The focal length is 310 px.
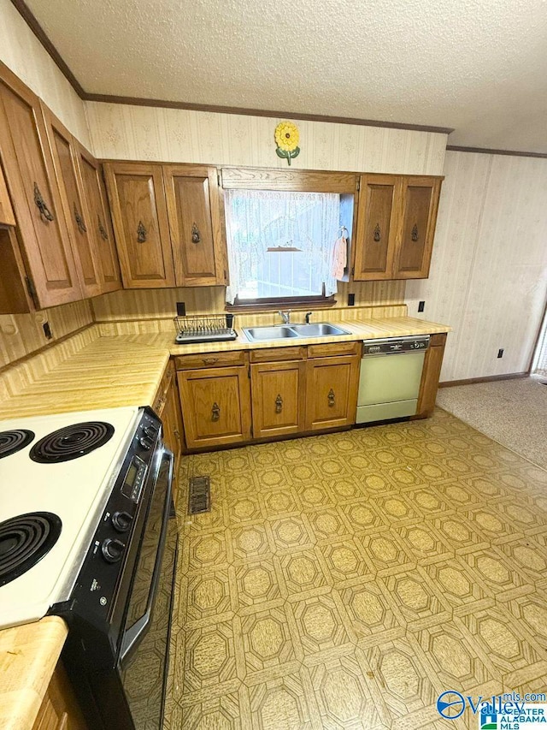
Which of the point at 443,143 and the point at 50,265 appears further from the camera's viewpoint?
the point at 443,143

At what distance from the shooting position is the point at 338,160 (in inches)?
99.2

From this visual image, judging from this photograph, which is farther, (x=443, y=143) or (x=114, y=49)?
(x=443, y=143)

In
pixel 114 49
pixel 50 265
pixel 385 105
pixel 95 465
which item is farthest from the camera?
pixel 385 105

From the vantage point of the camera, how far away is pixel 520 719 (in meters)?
1.08

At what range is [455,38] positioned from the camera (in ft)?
5.12

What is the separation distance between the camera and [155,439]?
4.11 ft

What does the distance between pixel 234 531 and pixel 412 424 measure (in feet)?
6.40

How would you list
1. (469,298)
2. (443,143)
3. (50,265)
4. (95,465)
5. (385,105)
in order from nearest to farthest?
(95,465)
(50,265)
(385,105)
(443,143)
(469,298)

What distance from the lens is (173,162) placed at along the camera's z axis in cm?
219

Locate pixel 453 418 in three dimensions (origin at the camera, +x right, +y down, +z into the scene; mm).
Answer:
(1760, 527, 3027)

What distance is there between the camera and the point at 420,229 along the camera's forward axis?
2.66 m

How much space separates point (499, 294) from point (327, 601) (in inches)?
150

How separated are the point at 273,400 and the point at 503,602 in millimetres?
1709

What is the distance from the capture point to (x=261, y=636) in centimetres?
131

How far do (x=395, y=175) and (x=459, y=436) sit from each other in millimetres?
2271

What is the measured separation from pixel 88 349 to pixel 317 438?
76.1 inches

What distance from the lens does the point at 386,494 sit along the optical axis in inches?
82.4

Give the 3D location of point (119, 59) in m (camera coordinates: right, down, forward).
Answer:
(-0.84, -1.66, 1.68)

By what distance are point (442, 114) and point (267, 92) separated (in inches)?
53.3

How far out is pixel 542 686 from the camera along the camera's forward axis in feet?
3.78

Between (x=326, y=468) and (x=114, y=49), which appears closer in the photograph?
(x=114, y=49)

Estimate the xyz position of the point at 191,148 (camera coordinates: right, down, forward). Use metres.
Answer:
(-0.59, -1.58, 2.26)
